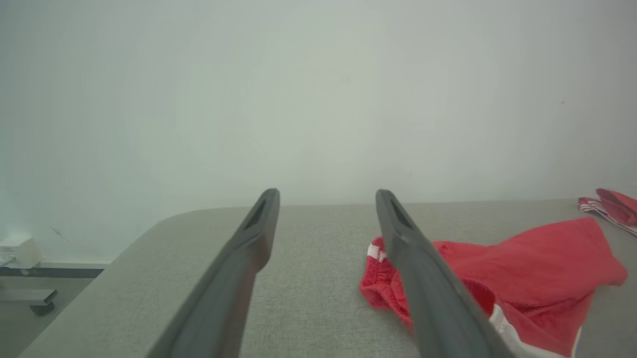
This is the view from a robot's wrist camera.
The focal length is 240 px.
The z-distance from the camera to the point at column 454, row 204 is 488 mm.
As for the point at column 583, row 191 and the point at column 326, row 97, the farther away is the point at column 583, row 191.
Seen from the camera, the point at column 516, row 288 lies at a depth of 236 mm.
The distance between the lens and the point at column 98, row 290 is 306 mm.
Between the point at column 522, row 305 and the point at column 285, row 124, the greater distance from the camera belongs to the point at column 285, row 124.
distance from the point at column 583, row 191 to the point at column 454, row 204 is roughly 563 mm
